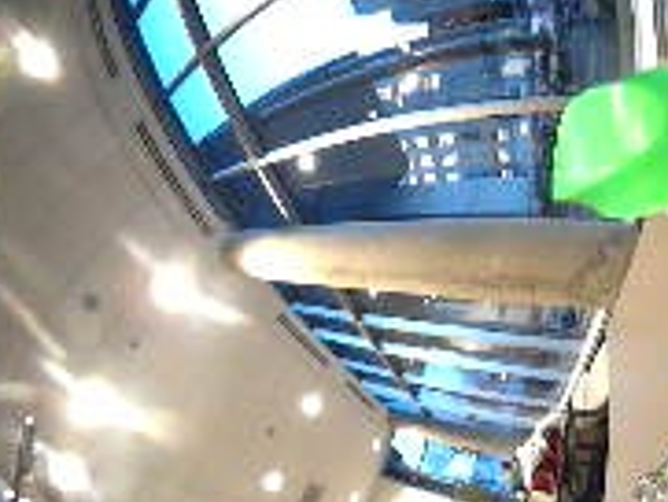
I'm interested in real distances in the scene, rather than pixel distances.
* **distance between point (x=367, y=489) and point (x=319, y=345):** 12.7 ft
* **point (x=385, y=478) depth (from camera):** 17.1 ft
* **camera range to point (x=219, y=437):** 10.5 ft
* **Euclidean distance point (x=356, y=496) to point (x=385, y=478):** 2.7 ft
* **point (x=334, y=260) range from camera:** 7.6 ft
